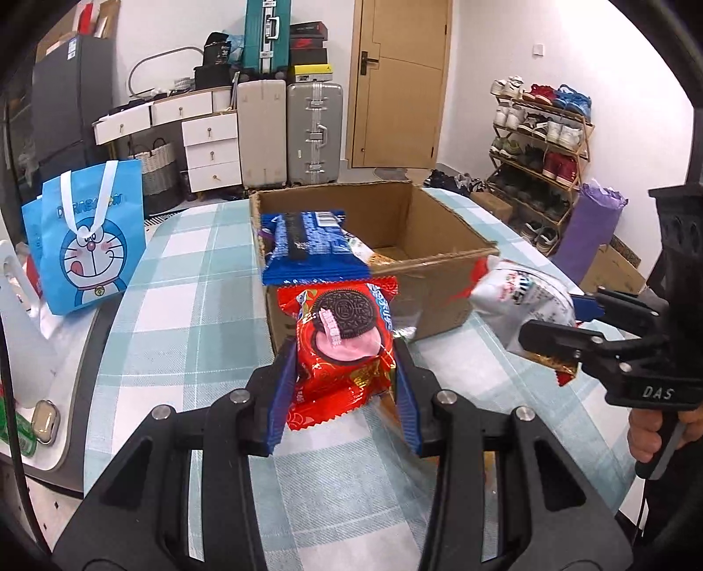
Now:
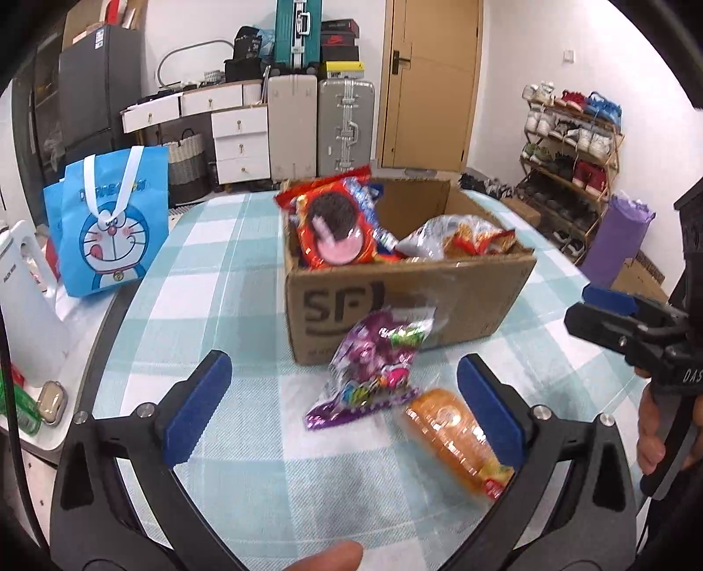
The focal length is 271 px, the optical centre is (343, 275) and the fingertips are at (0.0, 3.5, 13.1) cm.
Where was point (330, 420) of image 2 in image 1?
[312, 417]
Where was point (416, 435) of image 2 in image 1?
[394, 424]
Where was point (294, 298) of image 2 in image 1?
[273, 305]
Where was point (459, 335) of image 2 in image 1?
[432, 328]
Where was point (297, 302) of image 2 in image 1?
[276, 308]
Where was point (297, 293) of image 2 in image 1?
[275, 299]
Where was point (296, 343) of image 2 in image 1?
[278, 347]
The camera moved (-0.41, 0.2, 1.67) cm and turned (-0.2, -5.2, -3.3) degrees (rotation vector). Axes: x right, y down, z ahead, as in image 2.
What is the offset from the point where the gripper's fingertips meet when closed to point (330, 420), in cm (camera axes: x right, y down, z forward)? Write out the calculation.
In image 1: (312, 417)
Lens distortion: too large to triangulate
Depth by eye ≈ 21.0 cm
Right of the camera ≈ -1.1 cm
Down from the camera ≈ 12.6 cm
From the fingertips = (right, down, depth) - fingertips = (-1.1, 12.6, 21.0) - (0.0, 3.5, 13.1) = (-1.1, 9.1, 7.9) cm
If I closed now, would that point be between the fingertips? no
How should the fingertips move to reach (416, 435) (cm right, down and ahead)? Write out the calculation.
In image 1: (394, 424)
Lens distortion: too large to triangulate
Depth by eye ≈ 18.8 cm
Right of the camera ≈ 6.0 cm
Down from the camera ≈ 13.1 cm
From the fingertips = (right, down, depth) - fingertips = (6.0, 13.1, 18.8) - (0.0, 3.5, 13.1) = (6.0, 9.6, 5.7) cm
If I closed now, would that point be between the fingertips? no
